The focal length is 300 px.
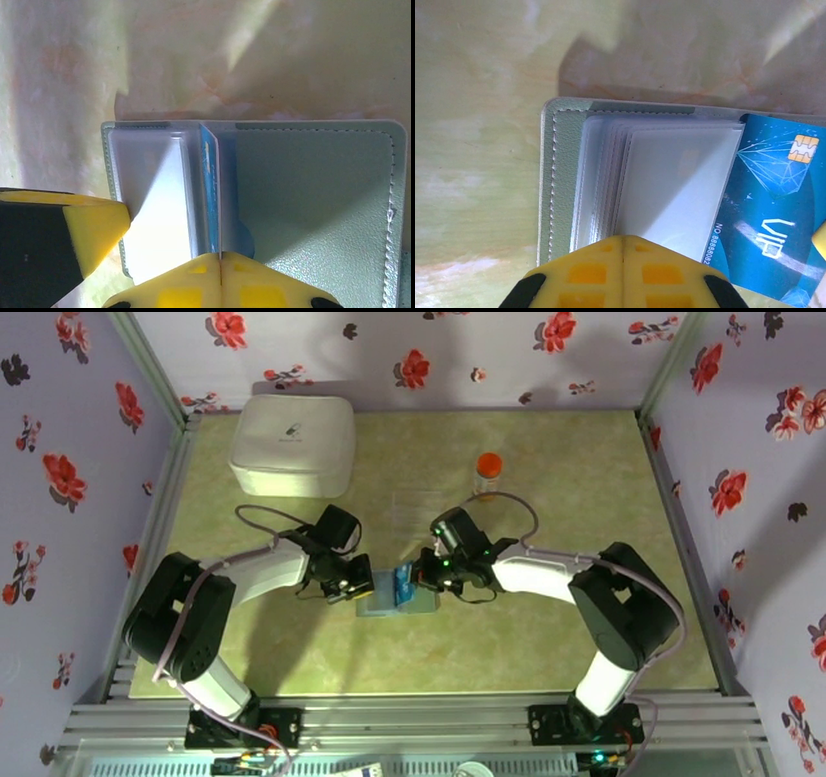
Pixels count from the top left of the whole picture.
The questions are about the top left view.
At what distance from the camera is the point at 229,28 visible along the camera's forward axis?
117 mm

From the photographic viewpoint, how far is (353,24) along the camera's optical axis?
0.088 m

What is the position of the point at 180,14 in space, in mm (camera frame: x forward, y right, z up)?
(133, -11, 63)

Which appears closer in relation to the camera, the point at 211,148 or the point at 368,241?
the point at 368,241

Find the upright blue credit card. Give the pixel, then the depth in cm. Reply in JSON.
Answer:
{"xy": [210, 189], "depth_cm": 12.8}

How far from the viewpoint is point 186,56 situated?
0.135 meters

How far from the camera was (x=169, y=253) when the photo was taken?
15.7 cm

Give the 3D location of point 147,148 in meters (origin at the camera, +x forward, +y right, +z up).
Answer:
(0.149, -0.029, 0.003)

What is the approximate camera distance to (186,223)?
142mm

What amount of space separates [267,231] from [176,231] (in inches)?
2.05

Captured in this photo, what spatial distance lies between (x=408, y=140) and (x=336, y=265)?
48 millimetres

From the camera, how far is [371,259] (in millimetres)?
93

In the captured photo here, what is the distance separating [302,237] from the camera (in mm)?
106

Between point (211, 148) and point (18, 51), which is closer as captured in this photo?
point (211, 148)

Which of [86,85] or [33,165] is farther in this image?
[33,165]

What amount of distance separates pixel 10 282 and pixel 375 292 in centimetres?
14.0

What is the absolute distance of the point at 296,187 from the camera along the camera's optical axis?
0.343 ft
